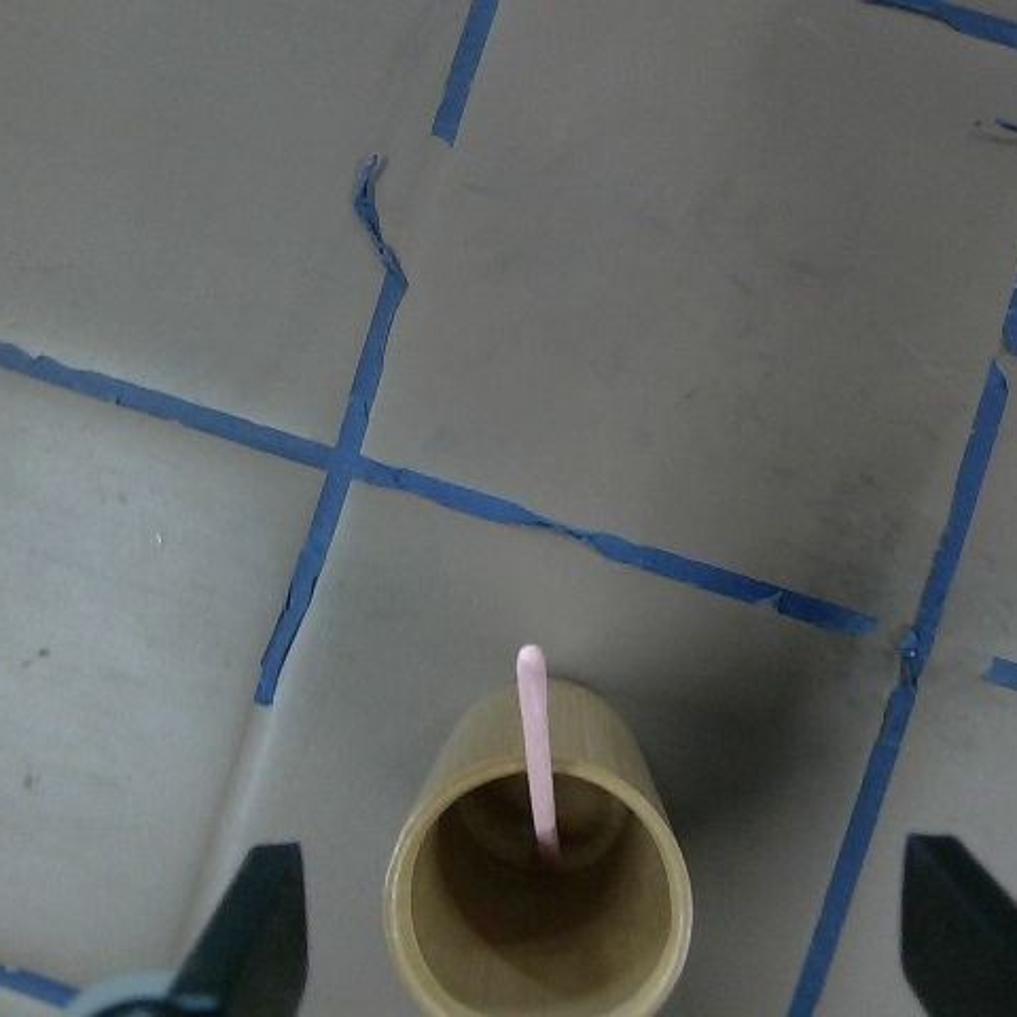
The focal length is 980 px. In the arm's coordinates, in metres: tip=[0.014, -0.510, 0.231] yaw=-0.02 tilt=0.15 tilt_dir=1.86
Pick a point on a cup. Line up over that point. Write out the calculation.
Cup: at (494, 931)
Going straight down, the gripper lands at: (588, 709)
Offset right in the image ≈ -0.032 m
Offset up in the image ≈ -0.072 m
Image right, in the arm's axes = (cos(yaw), sin(yaw)) = (cos(-0.02), sin(-0.02)) = (1.000, -0.020)
Image up, in the arm's axes = (-sin(yaw), cos(yaw)) = (0.020, 1.000)
Move = offset right * image right + offset up * image up = -0.032 * (1.000, -0.020) + (-0.072) * (0.020, 1.000) = (-0.033, -0.071) m
Goal = tip + move = (0.014, -0.510) + (-0.033, -0.071) = (-0.019, -0.581) m
Distance to move = sqrt((-0.033)^2 + (-0.071)^2) = 0.078 m
Lined up already (within 0.02 m)? 0.078 >= 0.02, so no
